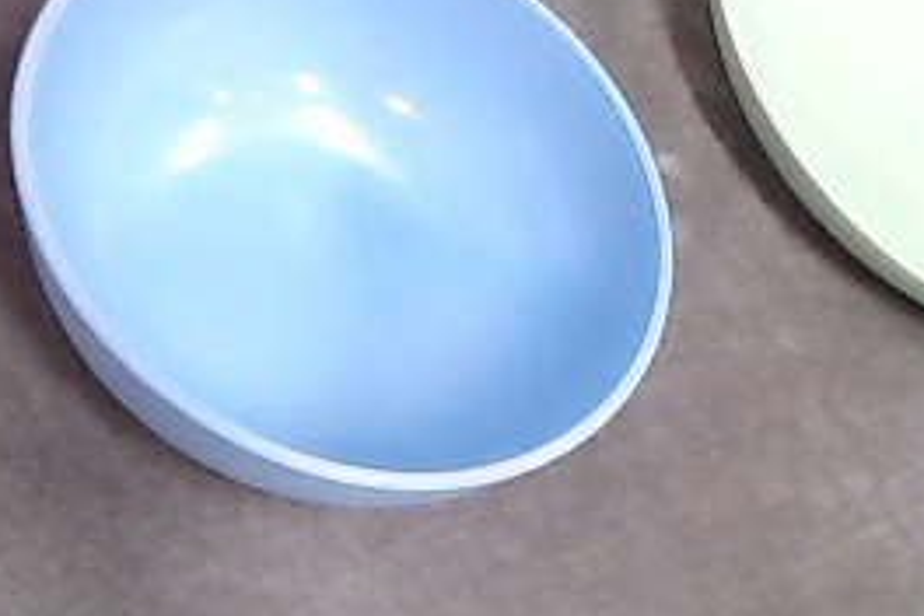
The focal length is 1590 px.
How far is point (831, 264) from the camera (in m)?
0.450
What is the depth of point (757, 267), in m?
0.437
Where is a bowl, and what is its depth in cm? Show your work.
Position in the image: (337, 194)
Endpoints: (15, 199), (666, 199)
Size in pixels = 666 - 15 = 651 px
True size: about 14.2 cm
Distance = focal length * true size / size in pixels = 1590 * 14.2 / 651 = 34.7 cm
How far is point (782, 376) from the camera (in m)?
0.426
